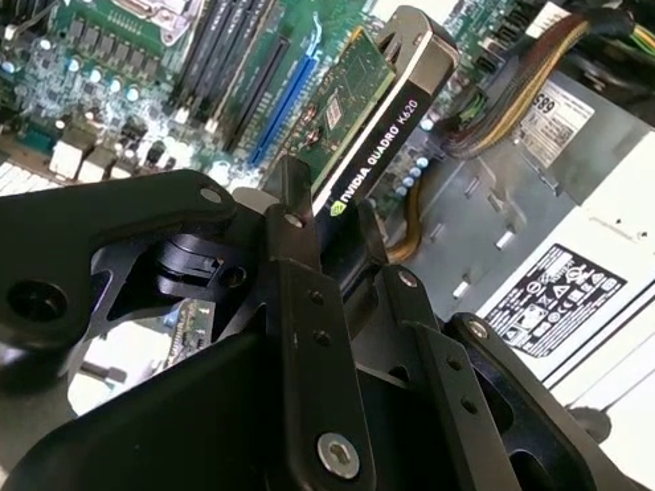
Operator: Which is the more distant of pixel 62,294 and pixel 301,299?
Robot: Pixel 301,299.
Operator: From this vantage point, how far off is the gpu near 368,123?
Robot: Around 12.7 cm.
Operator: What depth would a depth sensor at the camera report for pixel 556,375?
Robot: Around 31.1 cm.
